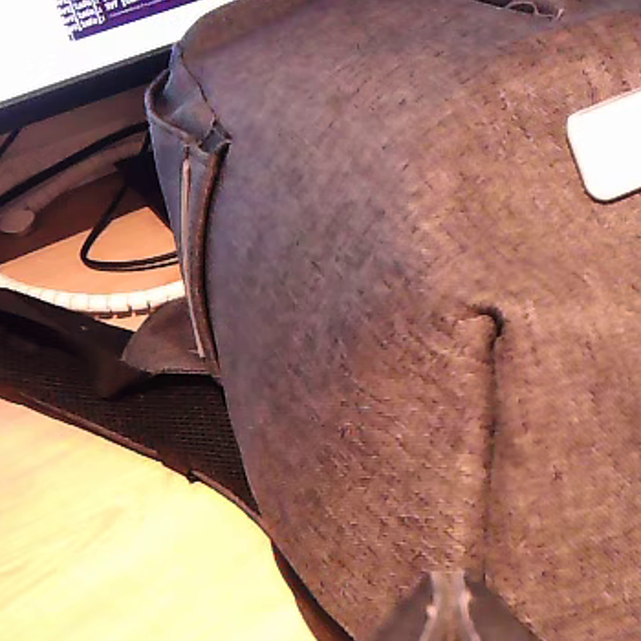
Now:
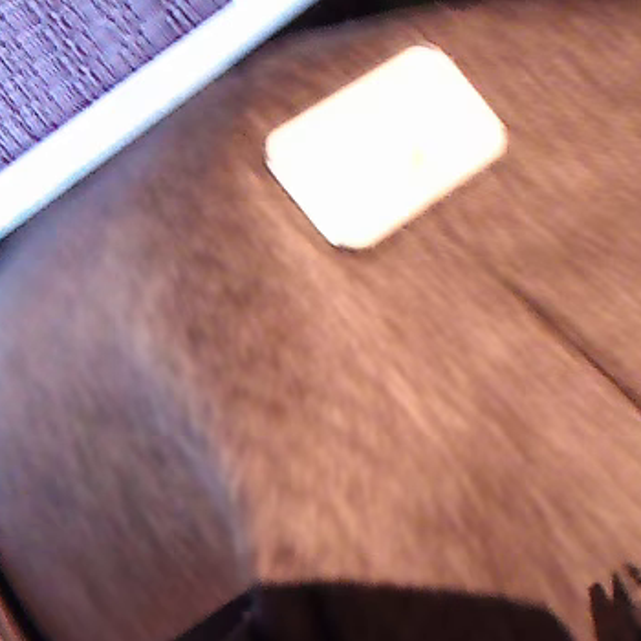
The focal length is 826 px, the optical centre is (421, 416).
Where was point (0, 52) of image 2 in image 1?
out of view
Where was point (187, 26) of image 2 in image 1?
out of view
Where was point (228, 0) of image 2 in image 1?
out of view
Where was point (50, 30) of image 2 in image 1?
out of view
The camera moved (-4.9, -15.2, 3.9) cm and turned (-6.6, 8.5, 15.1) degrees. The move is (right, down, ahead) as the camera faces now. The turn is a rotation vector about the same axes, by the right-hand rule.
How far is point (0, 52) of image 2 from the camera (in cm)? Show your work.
Same point in image 1: out of view, so can't triangulate
Depth: about 39.9 cm
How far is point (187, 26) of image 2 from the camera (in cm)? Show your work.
Same point in image 1: out of view, so can't triangulate
Depth: about 47.4 cm
